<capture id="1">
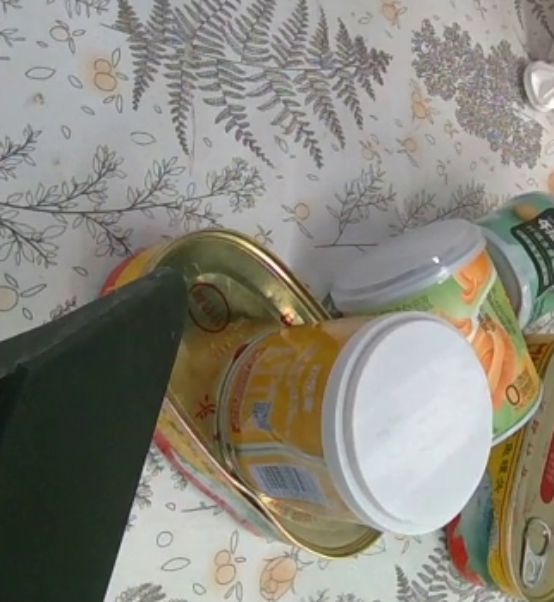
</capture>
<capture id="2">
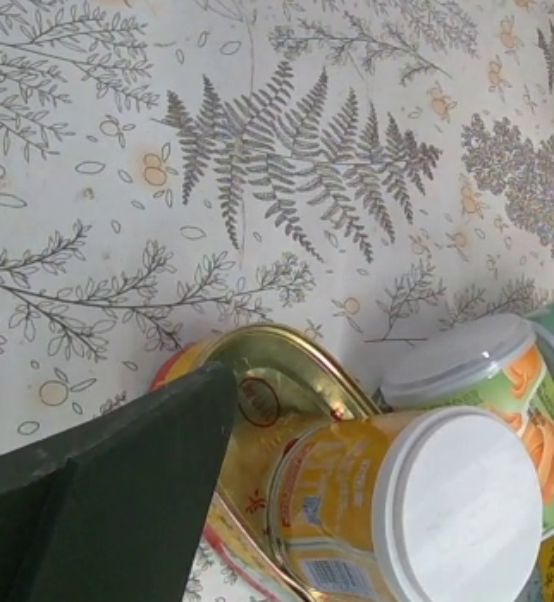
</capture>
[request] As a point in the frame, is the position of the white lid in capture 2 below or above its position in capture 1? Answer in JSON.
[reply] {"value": "below"}
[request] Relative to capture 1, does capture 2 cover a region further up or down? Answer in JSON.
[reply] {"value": "up"}
